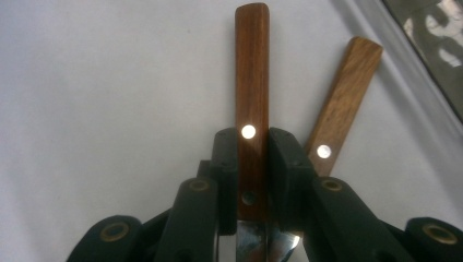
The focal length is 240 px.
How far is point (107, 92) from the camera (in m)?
0.119
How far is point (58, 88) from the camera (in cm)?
12.0
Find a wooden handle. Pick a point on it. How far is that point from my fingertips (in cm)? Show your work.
Where the fingertips would meet: at (249, 145), depth ≈ 11.2 cm
Wooden handle: at (361, 56), depth ≈ 11.2 cm
Ahead = object depth − fingertip depth = 11.2 − 11.2 = 0.0 cm
Right of the fingertips ≈ 5.3 cm
Down from the fingertips ≈ -4.2 cm
Total distance = √(ahead² + right² + down²) = √(0.0² + 5.3² + (-4.2)²) = 6.8 cm
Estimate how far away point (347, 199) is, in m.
0.061
